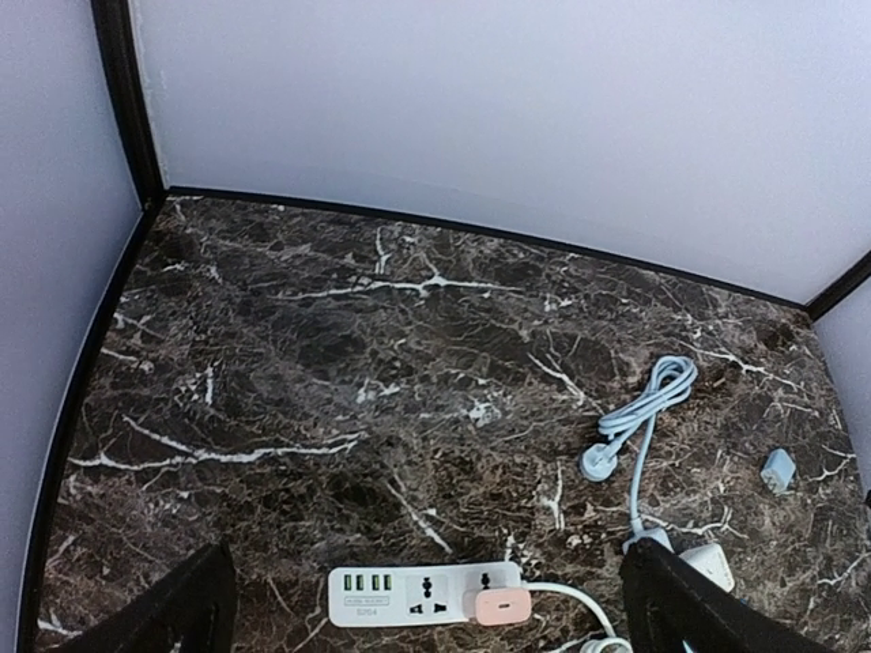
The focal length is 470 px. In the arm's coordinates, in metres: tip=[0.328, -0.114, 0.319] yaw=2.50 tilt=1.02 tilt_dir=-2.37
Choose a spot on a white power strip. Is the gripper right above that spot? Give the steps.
White power strip: at (370, 597)
Going straight down, the gripper lands at: (347, 592)
Offset right in the picture ≈ 0.019 m
Offset up in the picture ≈ -0.003 m
Picture right, in the arm's axes = (cos(yaw), sin(yaw)) = (cos(2.50), sin(2.50)) = (-0.801, 0.598)
Picture up, in the arm's axes = (-sin(yaw), cos(yaw)) = (-0.598, -0.801)
Move = offset right × picture right + offset up × picture up = 0.019 × (-0.801, 0.598) + (-0.003) × (-0.598, -0.801) = (-0.013, 0.014) m
New position = tip + move = (0.328, -0.114) + (-0.013, 0.014) = (0.315, -0.100) m
Distance to move = √((-0.013)² + 0.014²) = 0.019 m
Lined up (within 0.02 m)? 0.019 < 0.02, so yes
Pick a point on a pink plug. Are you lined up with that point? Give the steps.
Pink plug: at (504, 606)
Going straight down, the gripper lands at: (347, 592)
Offset right in the picture ≈ 0.113 m
Offset up in the picture ≈ -0.012 m
Picture right, in the arm's axes = (cos(yaw), sin(yaw)) = (cos(2.50), sin(2.50)) = (-0.801, 0.598)
Picture up, in the arm's axes = (-sin(yaw), cos(yaw)) = (-0.598, -0.801)
Move = offset right × picture right + offset up × picture up = 0.113 × (-0.801, 0.598) + (-0.012) × (-0.598, -0.801) = (-0.083, 0.077) m
New position = tip + move = (0.328, -0.114) + (-0.083, 0.077) = (0.245, -0.037) m
Distance to move = √((-0.083)² + 0.077²) = 0.113 m
Lined up (within 0.02 m)? 0.113 ≥ 0.02, so no
